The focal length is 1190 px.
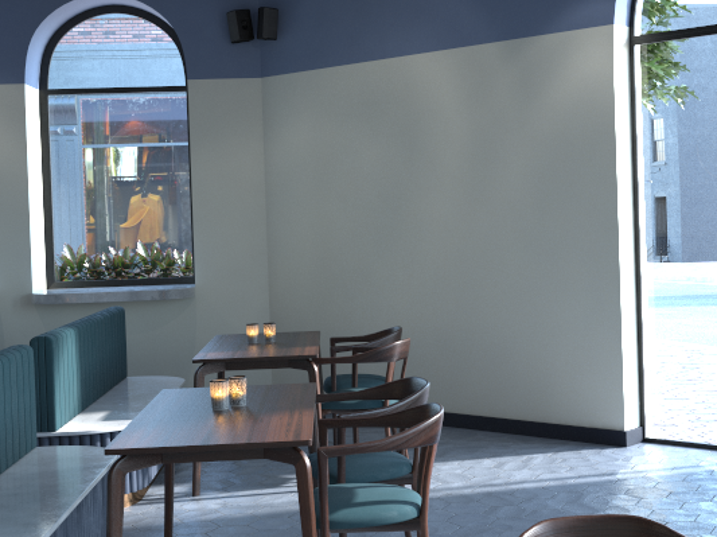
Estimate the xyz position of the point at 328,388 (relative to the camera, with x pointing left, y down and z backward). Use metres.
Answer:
(0.18, 0.75, -7.55)

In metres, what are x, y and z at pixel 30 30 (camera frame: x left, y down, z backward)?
(2.63, -1.91, -9.66)

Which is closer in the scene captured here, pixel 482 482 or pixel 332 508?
pixel 332 508

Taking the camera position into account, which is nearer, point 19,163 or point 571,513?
point 571,513

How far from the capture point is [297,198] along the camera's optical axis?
9.50 meters

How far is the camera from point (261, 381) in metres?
9.82

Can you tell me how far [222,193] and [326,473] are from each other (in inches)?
229

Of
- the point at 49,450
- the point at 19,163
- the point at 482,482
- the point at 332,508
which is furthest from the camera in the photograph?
the point at 19,163

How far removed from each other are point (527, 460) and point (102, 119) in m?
4.99

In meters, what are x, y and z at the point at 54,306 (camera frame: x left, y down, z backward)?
(2.45, 0.30, -9.76)

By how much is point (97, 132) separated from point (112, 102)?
11.1 inches

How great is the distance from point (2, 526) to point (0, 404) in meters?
1.03

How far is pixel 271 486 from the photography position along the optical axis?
22.5ft

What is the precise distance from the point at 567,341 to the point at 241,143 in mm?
3373

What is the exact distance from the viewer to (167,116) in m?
10.2

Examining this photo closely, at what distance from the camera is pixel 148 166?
1022cm

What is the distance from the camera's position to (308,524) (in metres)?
4.11

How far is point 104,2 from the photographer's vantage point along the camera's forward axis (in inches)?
393

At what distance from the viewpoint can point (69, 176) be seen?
33.5 feet

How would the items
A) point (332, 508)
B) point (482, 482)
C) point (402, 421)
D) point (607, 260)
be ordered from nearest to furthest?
point (332, 508)
point (402, 421)
point (482, 482)
point (607, 260)

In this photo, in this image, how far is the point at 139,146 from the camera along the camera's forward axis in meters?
10.2

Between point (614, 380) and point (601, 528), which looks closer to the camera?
point (601, 528)

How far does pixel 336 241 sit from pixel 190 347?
62.1 inches
